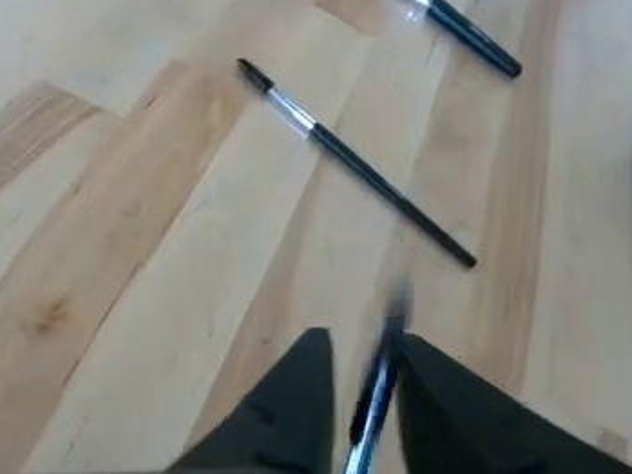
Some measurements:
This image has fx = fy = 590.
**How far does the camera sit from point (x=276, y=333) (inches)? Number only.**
9.0

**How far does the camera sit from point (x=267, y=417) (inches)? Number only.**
2.8

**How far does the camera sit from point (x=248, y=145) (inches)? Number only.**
10.9

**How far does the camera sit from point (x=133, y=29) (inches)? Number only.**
11.5

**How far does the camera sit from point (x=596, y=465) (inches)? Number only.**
2.4

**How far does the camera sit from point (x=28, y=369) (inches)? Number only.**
7.7

